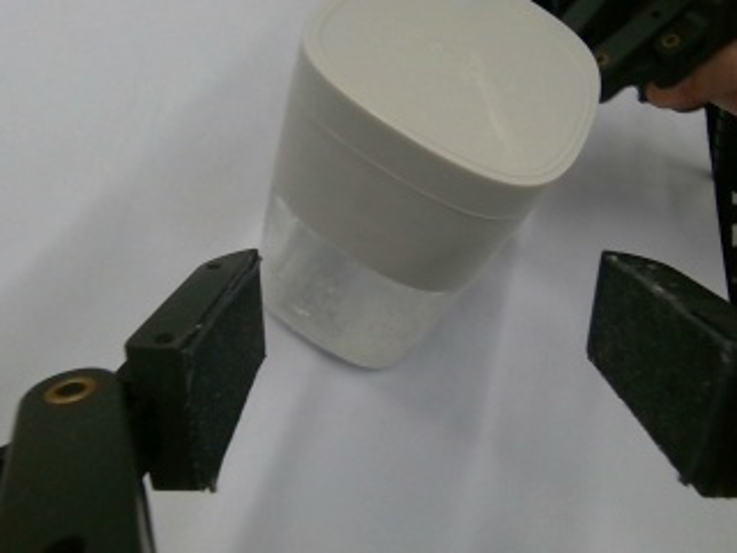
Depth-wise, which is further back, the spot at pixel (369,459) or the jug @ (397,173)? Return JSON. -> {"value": "spot at pixel (369,459)"}
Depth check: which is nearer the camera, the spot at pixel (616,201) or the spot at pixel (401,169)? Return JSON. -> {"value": "spot at pixel (401,169)"}
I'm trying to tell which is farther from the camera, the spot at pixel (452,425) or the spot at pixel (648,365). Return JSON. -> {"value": "spot at pixel (452,425)"}
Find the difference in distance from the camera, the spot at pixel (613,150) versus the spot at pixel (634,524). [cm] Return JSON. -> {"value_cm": 13.1}
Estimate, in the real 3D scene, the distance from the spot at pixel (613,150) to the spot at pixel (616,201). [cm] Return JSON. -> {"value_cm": 4.8}
